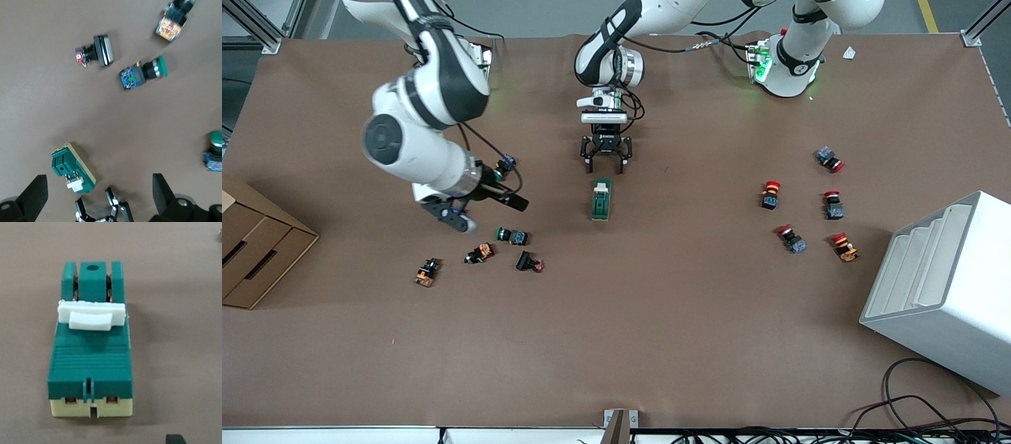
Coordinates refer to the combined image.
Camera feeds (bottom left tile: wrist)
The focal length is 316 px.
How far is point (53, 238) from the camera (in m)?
0.395
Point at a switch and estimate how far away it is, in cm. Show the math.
Pixel: (89, 355)
Edge pixels: (54, 340), (130, 339)
Apparent span = sqrt((130 - 54)^2 + (340 - 339)^2) = 76 px
True span: about 4.3 cm
Distance = focal length * true span / apparent span = 316 * 4.3 / 76 = 17.9 cm
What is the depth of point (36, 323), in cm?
24.7
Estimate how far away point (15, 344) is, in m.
0.227
